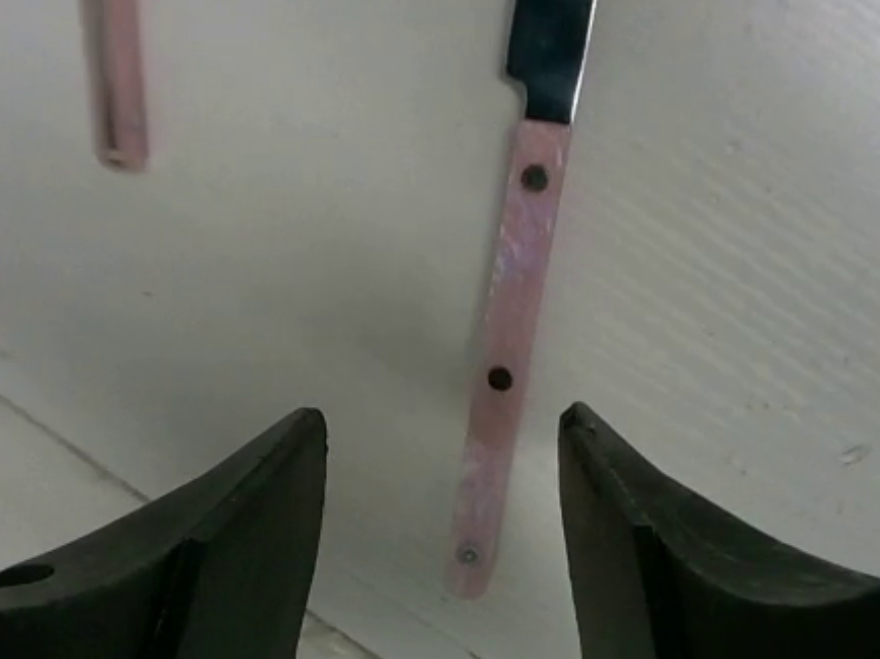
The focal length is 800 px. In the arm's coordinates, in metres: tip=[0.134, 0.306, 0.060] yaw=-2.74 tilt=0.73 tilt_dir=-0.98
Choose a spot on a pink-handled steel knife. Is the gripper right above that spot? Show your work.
Pink-handled steel knife: pixel (507, 317)
Spot straight below the gripper: (474, 379)
Offset right in the picture ≈ 0.008 m
Offset up in the picture ≈ 0.015 m
Picture right, in the arm's axes = (cos(yaw), sin(yaw)) = (cos(-2.74), sin(-2.74)) = (-0.920, -0.391)
Picture up, in the arm's axes = (-sin(yaw), cos(yaw)) = (0.391, -0.920)
Move = offset right × picture right + offset up × picture up = 0.008 × (-0.920, -0.391) + 0.015 × (0.391, -0.920) = (-0.001, -0.017) m
Goal = tip + move = (0.134, 0.306) + (-0.001, -0.017) = (0.133, 0.289) m
Length of the move = √((-0.001)² + (-0.017)²) = 0.017 m
Lined up (within 0.02 m)? 0.017 < 0.02, so yes
